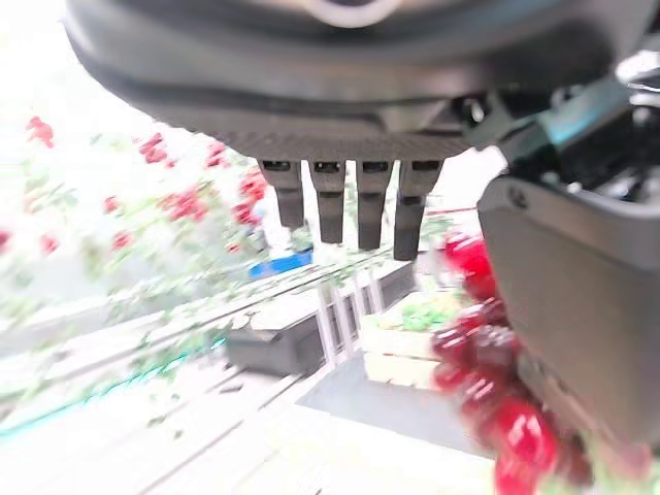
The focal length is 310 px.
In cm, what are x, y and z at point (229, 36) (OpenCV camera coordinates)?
(-1.8, -3.4, 4.9)

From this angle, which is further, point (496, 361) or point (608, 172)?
point (496, 361)

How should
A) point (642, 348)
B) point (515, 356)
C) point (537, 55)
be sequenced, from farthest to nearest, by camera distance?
1. point (515, 356)
2. point (642, 348)
3. point (537, 55)

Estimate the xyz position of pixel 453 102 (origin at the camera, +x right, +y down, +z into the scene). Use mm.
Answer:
(20, -29, 60)

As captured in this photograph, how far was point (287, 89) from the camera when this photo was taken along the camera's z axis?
0.187ft

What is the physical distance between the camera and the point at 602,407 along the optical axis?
0.300ft

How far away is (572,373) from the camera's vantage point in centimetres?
9.3

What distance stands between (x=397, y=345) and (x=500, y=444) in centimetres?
61.5

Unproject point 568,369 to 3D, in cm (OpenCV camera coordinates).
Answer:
(6.5, 3.3, 9.3)

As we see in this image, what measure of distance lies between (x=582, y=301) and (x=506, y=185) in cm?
3.4

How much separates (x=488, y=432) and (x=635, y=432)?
109mm

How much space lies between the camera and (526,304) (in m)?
0.085

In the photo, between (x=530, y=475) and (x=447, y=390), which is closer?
(x=530, y=475)

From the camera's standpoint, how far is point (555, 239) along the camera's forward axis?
6.8 centimetres

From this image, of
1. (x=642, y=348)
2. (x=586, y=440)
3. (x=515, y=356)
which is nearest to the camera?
(x=642, y=348)

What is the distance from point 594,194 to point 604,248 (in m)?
0.011

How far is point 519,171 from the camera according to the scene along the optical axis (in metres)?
0.068

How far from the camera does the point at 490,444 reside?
7.23 inches

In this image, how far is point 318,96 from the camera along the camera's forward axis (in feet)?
0.191

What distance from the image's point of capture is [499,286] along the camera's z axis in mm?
91

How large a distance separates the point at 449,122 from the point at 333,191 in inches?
3.29

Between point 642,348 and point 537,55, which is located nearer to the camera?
point 537,55

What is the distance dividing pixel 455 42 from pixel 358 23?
0.015 metres
